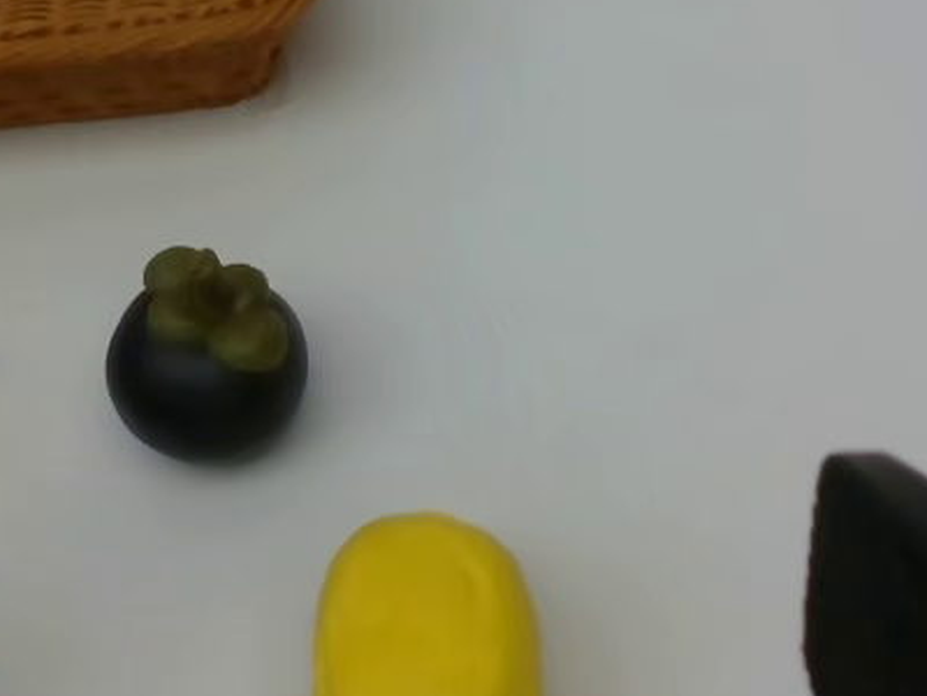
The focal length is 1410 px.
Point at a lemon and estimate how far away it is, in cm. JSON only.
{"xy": [429, 627], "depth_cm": 33.5}
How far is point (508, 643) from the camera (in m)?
0.332
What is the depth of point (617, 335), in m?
0.459
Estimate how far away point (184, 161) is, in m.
0.543
